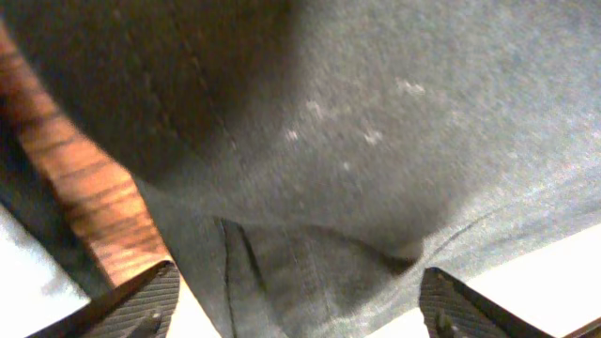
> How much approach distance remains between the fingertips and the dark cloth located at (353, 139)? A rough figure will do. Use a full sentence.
The forward offset of the dark cloth located at (353, 139) from the gripper's fingertips along the gripper's axis is 0.02 m.
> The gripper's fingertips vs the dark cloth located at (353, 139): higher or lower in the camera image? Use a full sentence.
In the camera image, the gripper's fingertips appear lower than the dark cloth located at (353, 139).
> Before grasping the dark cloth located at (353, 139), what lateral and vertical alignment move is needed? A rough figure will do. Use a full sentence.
To aim the arm at the dark cloth located at (353, 139), jog it 0.02 m right and 0.04 m up.
